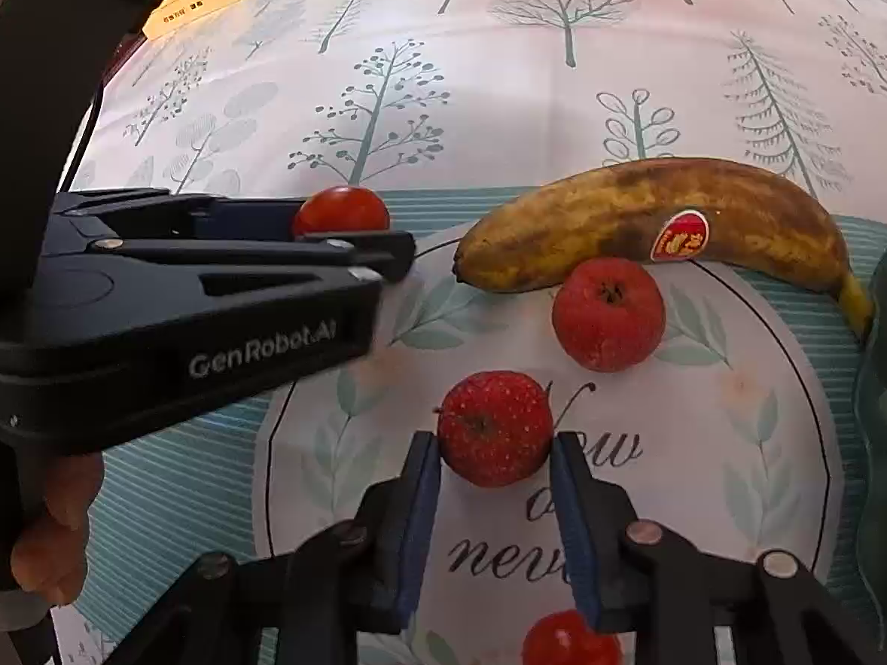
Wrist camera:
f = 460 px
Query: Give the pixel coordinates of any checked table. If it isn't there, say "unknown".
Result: unknown
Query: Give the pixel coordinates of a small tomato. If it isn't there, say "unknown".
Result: (569, 657)
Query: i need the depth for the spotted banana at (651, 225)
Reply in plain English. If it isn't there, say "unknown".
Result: I'd say 5.3 in.
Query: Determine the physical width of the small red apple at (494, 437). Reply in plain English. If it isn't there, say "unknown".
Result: roughly 1.2 in
